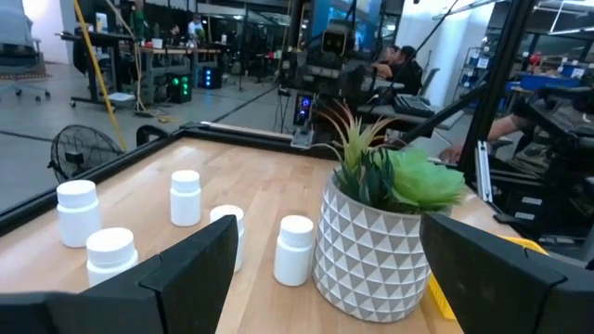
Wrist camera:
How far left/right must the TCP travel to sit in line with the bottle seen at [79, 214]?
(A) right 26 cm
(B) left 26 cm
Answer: (B) left 26 cm
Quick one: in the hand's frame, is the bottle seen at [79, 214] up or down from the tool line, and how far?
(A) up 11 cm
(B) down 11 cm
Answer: (B) down 11 cm
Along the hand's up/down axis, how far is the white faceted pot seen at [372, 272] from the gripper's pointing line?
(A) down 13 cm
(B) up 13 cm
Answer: (A) down 13 cm
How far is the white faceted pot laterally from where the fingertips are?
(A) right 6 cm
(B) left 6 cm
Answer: (A) right 6 cm
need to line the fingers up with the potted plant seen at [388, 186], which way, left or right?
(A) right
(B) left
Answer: (A) right
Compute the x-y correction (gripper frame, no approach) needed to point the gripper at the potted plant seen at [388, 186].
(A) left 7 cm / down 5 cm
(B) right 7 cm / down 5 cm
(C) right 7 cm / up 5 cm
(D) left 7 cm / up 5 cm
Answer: (B) right 7 cm / down 5 cm
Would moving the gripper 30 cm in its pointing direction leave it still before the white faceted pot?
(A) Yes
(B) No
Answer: (B) No
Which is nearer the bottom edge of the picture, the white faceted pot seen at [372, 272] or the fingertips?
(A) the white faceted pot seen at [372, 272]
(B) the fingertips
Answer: (A) the white faceted pot seen at [372, 272]
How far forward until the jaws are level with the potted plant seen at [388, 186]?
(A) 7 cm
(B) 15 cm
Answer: (B) 15 cm
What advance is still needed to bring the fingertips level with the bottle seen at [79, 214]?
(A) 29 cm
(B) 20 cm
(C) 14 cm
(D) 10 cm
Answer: (B) 20 cm
